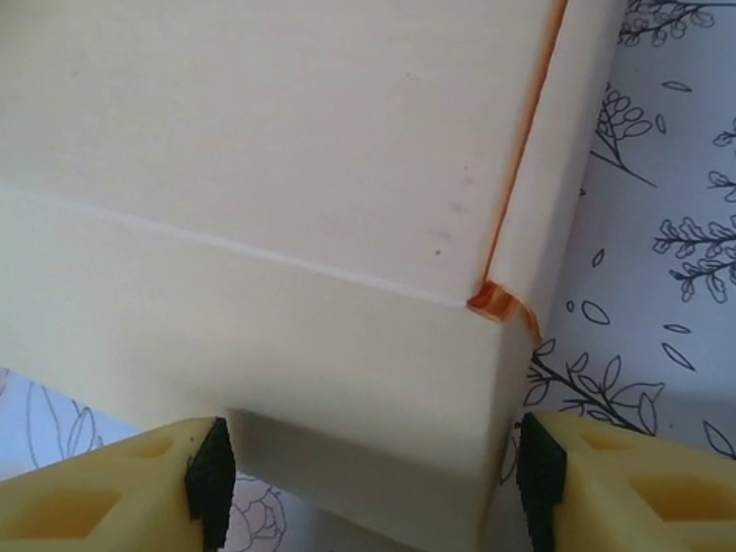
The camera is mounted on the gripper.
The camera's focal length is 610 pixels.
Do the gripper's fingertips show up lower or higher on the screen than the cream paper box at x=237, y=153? lower
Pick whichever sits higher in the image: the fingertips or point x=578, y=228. point x=578, y=228
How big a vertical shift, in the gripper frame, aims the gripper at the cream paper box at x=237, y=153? up by 0.041 m
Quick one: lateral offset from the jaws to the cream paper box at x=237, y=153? left by 0.020 m
